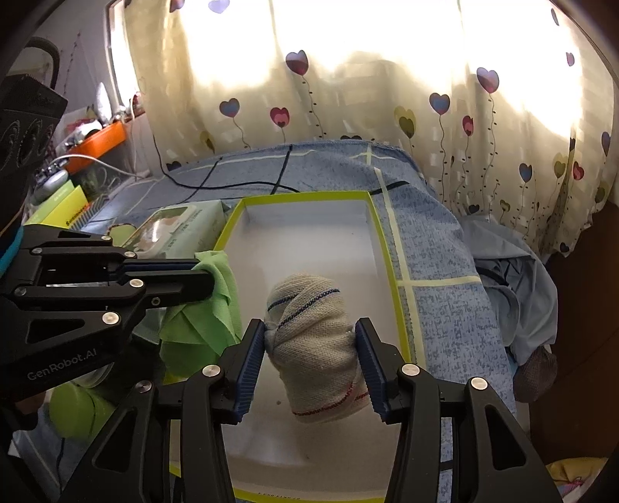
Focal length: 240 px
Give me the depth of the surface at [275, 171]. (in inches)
The range from the camera to the surface at [275, 171] is 15.8 inches.
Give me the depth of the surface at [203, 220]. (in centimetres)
The camera sees the surface at [203, 220] at a depth of 22.0 centimetres.
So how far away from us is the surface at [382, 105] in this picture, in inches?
The surface at [382, 105] sits 16.4 inches from the camera.
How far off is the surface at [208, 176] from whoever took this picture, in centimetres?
The estimated depth of the surface at [208, 176] from the camera is 43.2 centimetres.
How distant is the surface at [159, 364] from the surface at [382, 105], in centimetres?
The estimated distance from the surface at [159, 364] to the surface at [382, 105] is 58.0 centimetres.
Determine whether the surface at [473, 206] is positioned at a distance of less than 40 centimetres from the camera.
No.
